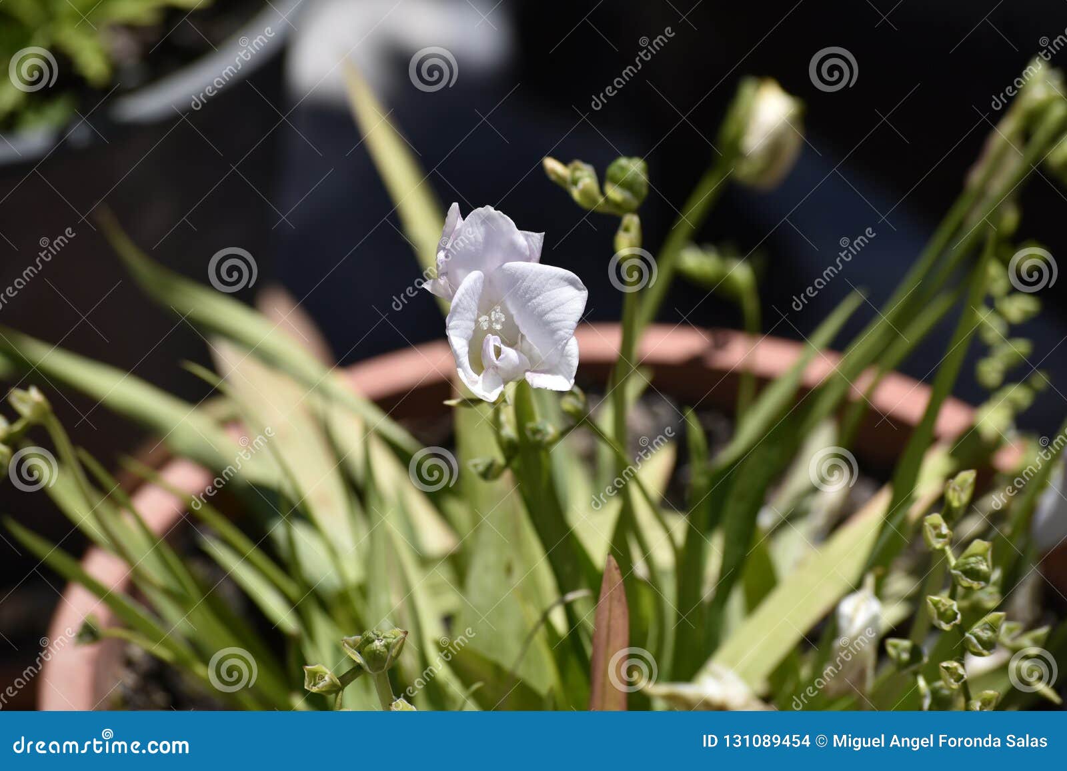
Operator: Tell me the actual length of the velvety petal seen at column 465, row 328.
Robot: around 24mm
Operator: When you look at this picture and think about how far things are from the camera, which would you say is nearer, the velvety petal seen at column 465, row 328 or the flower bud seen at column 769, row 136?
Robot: the velvety petal
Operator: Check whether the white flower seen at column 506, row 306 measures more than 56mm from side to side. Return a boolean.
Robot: false
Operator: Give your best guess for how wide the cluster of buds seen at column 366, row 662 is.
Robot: around 25mm
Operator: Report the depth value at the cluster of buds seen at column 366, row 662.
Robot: around 381mm
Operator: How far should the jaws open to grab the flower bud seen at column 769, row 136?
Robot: around 20mm
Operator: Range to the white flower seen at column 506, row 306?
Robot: around 375mm
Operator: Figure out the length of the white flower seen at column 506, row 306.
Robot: around 47mm
